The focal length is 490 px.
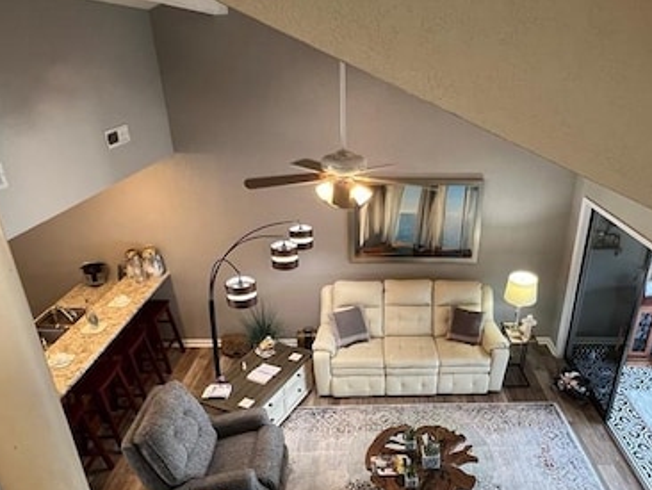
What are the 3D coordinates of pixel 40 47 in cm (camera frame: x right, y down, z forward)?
(-165, -115, 332)

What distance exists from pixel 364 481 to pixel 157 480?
5.15 feet

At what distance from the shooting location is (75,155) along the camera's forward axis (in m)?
3.65

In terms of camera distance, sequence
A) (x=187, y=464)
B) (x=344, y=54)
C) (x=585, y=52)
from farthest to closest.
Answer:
(x=187, y=464), (x=344, y=54), (x=585, y=52)

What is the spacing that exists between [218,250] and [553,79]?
16.5 ft

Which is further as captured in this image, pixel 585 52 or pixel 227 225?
pixel 227 225

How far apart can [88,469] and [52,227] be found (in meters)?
2.55

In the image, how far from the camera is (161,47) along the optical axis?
496 centimetres

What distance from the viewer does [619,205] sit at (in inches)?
156

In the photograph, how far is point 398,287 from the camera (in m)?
5.25

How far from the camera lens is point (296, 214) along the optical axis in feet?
17.7

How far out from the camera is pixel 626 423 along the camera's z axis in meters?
4.18

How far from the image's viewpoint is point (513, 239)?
5.25 meters

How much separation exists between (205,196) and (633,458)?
481 cm

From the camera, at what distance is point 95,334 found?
4522 mm

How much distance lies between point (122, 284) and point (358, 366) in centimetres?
261

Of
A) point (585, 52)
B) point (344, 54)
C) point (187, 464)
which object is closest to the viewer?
point (585, 52)

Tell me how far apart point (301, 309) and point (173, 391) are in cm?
234

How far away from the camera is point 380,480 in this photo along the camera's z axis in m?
3.47

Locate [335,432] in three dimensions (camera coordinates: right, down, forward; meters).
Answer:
(0.11, 1.74, 4.46)

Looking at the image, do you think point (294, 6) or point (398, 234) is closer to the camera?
point (294, 6)

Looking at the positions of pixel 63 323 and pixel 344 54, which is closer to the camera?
pixel 344 54

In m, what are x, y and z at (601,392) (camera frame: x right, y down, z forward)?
(2.78, 1.49, 4.48)
